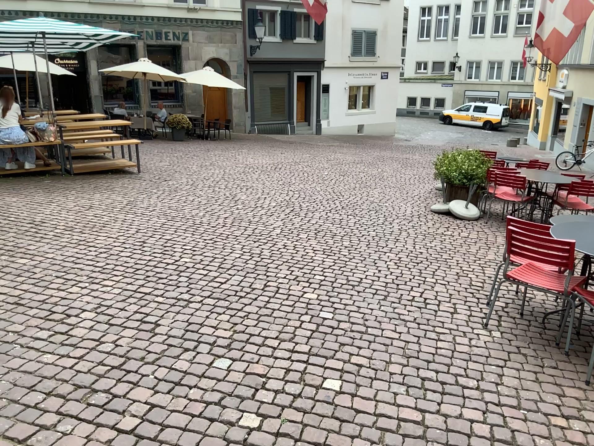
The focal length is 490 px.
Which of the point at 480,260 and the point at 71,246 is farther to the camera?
the point at 480,260

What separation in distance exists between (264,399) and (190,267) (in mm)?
1913

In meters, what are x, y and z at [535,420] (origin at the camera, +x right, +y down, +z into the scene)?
(1.18, 0.95, 2.38)

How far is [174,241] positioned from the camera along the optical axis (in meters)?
4.75

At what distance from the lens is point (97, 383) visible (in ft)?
8.04

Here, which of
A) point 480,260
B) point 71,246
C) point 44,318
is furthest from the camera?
point 480,260

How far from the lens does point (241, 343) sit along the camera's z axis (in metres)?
2.93

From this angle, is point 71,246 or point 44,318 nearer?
point 44,318

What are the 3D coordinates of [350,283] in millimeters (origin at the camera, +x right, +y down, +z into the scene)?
(472, 486, 3990)

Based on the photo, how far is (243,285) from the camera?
12.5 ft

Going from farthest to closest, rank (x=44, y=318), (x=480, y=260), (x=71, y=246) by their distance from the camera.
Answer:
(x=480, y=260)
(x=71, y=246)
(x=44, y=318)

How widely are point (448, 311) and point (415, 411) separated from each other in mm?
1311

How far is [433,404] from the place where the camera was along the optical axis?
2.47 meters

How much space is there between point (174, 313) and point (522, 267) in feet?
7.59

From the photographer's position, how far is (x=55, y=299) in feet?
10.9

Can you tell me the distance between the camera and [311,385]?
2.55 metres

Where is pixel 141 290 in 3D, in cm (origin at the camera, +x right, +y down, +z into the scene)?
(-109, 49, 358)

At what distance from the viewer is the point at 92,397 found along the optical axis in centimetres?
234

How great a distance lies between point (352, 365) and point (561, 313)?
1.89 m

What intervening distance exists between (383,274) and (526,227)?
129cm

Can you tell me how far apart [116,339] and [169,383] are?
1.89 ft

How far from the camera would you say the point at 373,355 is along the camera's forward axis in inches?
114
